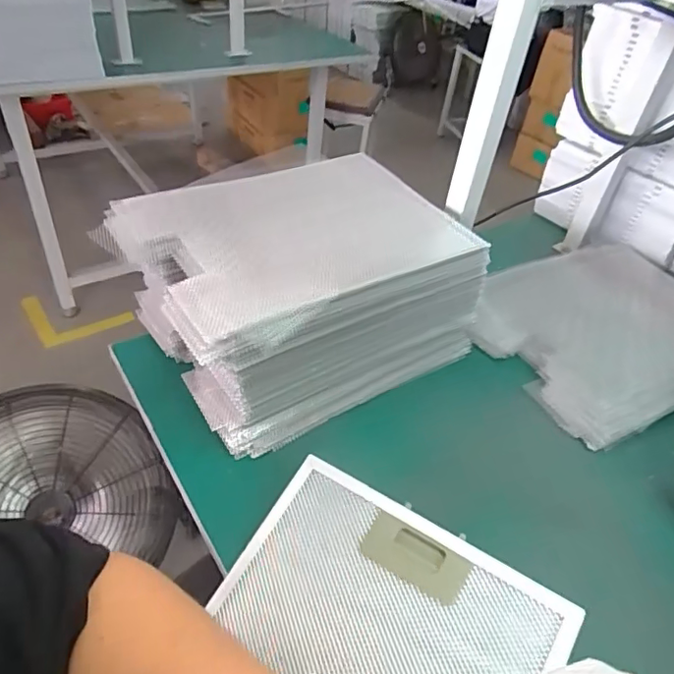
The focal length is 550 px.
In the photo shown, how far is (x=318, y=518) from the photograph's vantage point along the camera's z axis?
48.5cm

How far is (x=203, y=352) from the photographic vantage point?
0.476 m

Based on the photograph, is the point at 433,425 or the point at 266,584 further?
the point at 433,425

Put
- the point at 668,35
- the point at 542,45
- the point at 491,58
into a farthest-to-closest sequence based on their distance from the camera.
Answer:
the point at 542,45 → the point at 668,35 → the point at 491,58

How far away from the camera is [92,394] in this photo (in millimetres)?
1077

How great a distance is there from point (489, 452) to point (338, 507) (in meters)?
0.302

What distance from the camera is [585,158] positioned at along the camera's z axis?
0.925 metres

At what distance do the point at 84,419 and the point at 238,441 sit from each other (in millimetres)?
616

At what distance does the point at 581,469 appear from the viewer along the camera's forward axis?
2.154 feet

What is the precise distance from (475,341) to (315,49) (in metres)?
1.355

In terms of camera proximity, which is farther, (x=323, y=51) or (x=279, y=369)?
(x=323, y=51)

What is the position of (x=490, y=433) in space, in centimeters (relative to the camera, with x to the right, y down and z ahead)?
(20.1, 12.7, 71.6)

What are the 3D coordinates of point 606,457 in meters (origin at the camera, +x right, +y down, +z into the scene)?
(0.318, 0.142, 0.644)

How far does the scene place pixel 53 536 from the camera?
1.083 feet

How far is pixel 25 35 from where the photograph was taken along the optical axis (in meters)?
1.307

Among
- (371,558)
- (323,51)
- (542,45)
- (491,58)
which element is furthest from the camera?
(542,45)

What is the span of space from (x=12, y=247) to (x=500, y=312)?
2.210 metres

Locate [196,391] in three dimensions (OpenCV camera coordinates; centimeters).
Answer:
(-15.4, 6.0, 60.1)

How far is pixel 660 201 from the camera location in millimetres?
835

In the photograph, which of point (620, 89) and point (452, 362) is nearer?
point (452, 362)

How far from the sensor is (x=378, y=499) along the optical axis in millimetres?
482

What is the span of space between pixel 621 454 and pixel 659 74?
53.1 cm

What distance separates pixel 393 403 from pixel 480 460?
136mm
